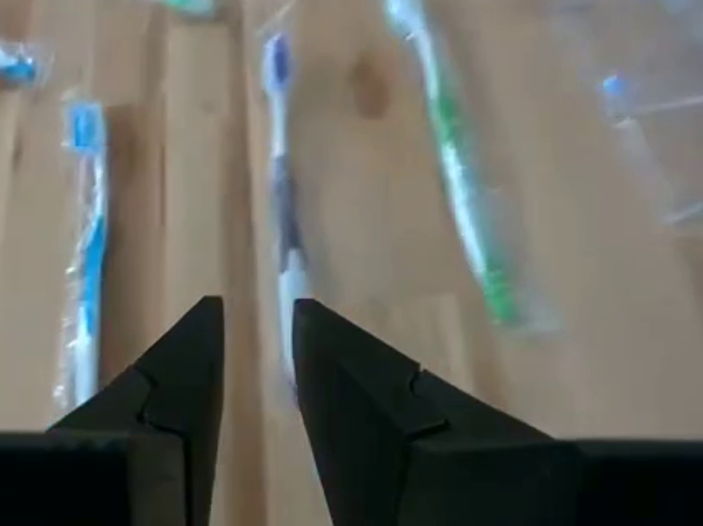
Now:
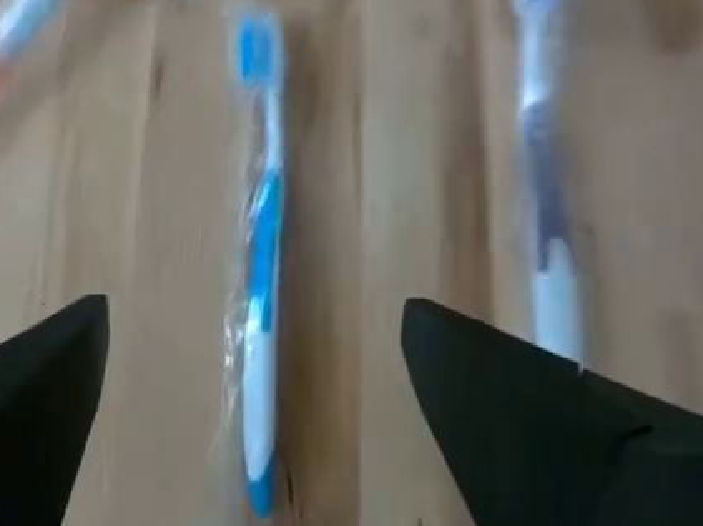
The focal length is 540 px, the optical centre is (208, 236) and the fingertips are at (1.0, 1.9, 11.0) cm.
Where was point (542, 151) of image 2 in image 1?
[284, 188]
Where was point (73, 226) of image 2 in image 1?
out of view
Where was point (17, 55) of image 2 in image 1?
out of view
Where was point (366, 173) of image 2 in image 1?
[167, 211]
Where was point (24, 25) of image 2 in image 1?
out of view
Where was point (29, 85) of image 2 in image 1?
out of view
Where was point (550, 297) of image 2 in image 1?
[289, 290]
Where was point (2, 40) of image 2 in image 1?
out of view
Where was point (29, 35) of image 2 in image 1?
out of view
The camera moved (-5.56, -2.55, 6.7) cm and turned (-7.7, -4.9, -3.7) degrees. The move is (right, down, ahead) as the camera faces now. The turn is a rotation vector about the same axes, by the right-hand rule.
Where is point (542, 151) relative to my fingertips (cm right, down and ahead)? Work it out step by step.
Same point in image 1: (284, 188)
Lens distortion: small
Corrected for the turn = (284, 188) rotated by (7.7, 4.9, 3.7) degrees = (339, 119)
Parallax in x = 339 − 542 = -203 px
Pixels from centre = 339 − 208 = 131 px
Depth = (focal length × move right − pixels from centre × move ahead) ÷ parallax = (540 × (-5.56) − 131 × 6.7) ÷ (-203) = (-3002.4 − 877.7) ÷ (-203) = -3880.1 ÷ (-203) = 19.1 cm
Right of the camera ≈ 12.0 cm
Down from the camera ≈ -3.1 cm
Offset = (right, down, depth) − fingertips = (12.0, -3.1, 19.1) − (1.0, 1.9, 11.0) = (11.0, -5.0, 8.1) cm
Between the fingers? no
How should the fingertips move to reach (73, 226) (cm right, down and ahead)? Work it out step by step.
Same point in image 1: out of view, so can't triangulate
Depth ≈ 22.8 cm
Right of the camera = (x − centre x) × depth ÷ focal length = (73 − 208) × 22.8 ÷ 540 = -5.7 cm
Down from the camera = (y − centre y) × depth ÷ focal length = (226 − 236) × 22.8 ÷ 540 = -0.4 cm
Offset = (right, down, depth) − fingertips = (-5.7, -0.4, 22.8) − (1.0, 1.9, 11.0) = (-6.7, -2.3, 11.8) cm
Between the fingers? no
